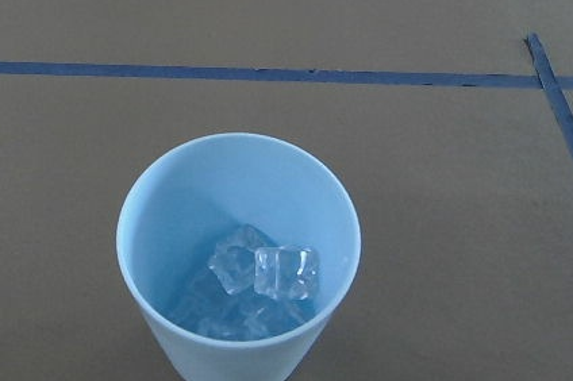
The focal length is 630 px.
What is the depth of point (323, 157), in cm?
32.5
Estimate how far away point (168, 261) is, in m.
0.245
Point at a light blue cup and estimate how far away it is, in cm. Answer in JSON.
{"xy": [220, 183], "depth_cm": 23.6}
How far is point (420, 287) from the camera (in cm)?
27.7
